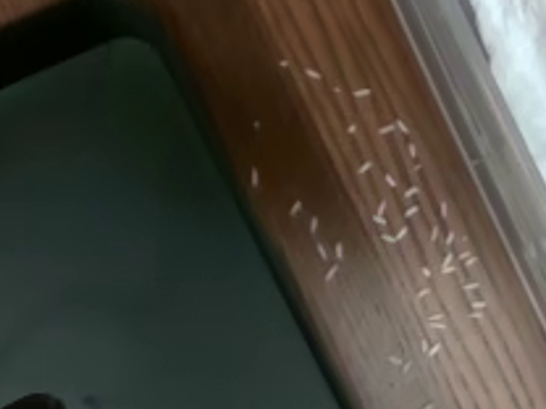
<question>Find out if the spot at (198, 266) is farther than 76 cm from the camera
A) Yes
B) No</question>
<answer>B</answer>
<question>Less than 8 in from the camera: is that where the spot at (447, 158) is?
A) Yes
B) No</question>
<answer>B</answer>
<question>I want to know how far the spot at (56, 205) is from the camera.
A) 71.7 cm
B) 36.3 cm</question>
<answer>B</answer>
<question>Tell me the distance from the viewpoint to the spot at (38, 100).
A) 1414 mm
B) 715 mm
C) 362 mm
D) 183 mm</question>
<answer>C</answer>
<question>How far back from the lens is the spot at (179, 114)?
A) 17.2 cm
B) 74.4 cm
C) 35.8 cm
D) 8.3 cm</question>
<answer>C</answer>
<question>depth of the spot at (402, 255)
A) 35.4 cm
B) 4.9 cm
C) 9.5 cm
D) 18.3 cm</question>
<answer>A</answer>
